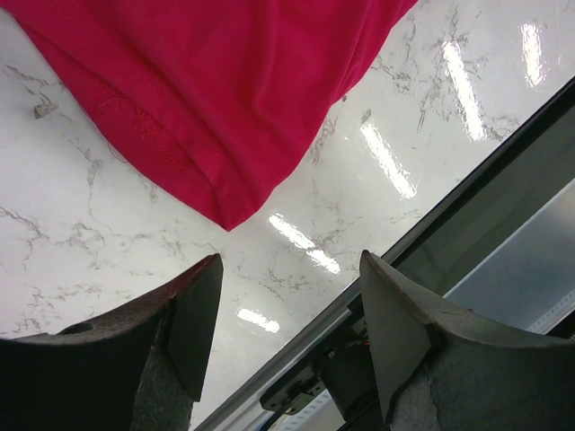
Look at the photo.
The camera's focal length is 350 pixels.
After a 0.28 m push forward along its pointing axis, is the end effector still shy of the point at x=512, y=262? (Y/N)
N

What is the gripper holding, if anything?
nothing

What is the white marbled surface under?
The white marbled surface is under the red cloth.

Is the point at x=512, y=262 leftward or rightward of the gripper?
right

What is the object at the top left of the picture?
a red cloth

